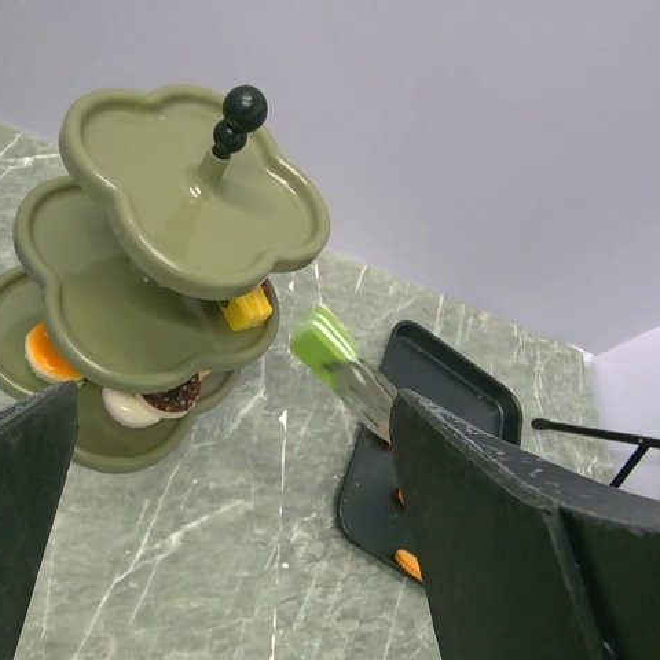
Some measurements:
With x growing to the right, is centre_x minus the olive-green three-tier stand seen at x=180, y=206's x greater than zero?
yes

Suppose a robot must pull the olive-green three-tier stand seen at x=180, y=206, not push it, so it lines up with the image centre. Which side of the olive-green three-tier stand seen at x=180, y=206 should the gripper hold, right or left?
right

